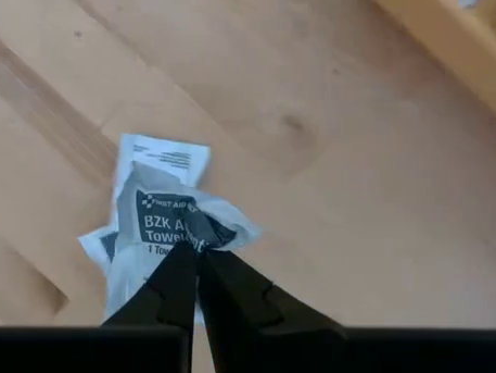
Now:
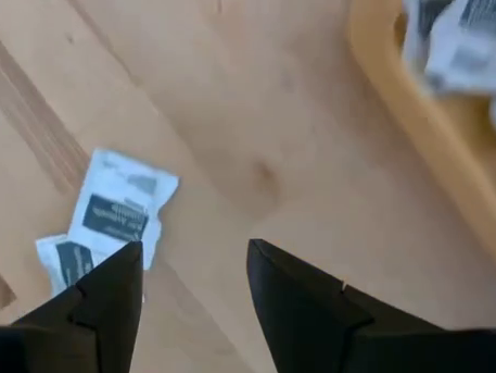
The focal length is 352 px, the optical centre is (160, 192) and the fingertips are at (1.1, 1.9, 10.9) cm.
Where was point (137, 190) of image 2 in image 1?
[171, 167]
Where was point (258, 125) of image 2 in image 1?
[279, 80]
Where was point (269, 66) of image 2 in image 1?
[279, 21]
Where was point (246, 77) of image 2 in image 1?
[258, 36]
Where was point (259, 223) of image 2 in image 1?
[298, 175]
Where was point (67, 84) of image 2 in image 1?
[83, 78]
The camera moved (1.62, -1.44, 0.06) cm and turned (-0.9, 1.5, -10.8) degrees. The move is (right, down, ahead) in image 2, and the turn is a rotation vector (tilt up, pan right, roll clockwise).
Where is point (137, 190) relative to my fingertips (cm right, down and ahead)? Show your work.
Match in image 1: (171, 167)
Lens distortion: small
Without the rotation = (171, 167) rotated by (0.9, -1.5, 10.8) degrees = (167, 163)
Shift in x = 167 − 137 = 30 px
Pixels from centre = 167 − 160 = 7 px
Depth = (focal length × move right − pixels from centre × move ahead) ÷ shift = (352 × 1.62 − 7 × 0.06) ÷ 30 = (570.24 − 0.42) ÷ 30 = 569.82 ÷ 30 = 19.0 cm
Right of the camera = (x − centre x) × depth ÷ focal length = (137 − 160) × 19.0 ÷ 352 = -1.2 cm
Down from the camera = (y − centre y) × depth ÷ focal length = (190 − 192) × 19.0 ÷ 352 = -0.1 cm
From the fingertips = (right, down, depth) − fingertips = (-1.2, -0.1, 19.0) − (1.1, 1.9, 10.9) = (-2.3, -2.0, 8.1) cm
Between the fingers? no
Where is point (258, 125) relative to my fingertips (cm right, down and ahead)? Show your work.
Match in image 1: (279, 80)
Lens distortion: small
Without the rotation = (279, 80) rotated by (0.9, -1.5, 10.8) degrees = (289, 98)
Shift in x = 289 − 258 = 31 px
Pixels from centre = 289 − 160 = 129 px
Depth = (focal length × move right − pixels from centre × move ahead) ÷ shift = (352 × 1.62 − 129 × 0.06) ÷ 31 = (570.24 − 7.74) ÷ 31 = 562.5 ÷ 31 = 18.1 cm
Right of the camera = (x − centre x) × depth ÷ focal length = (258 − 160) × 18.1 ÷ 352 = 5.0 cm
Down from the camera = (y − centre y) × depth ÷ focal length = (125 − 192) × 18.1 ÷ 352 = -3.4 cm
From the fingertips = (right, down, depth) − fingertips = (5.0, -3.4, 18.1) − (1.1, 1.9, 10.9) = (3.9, -5.3, 7.2) cm
Between the fingers? no
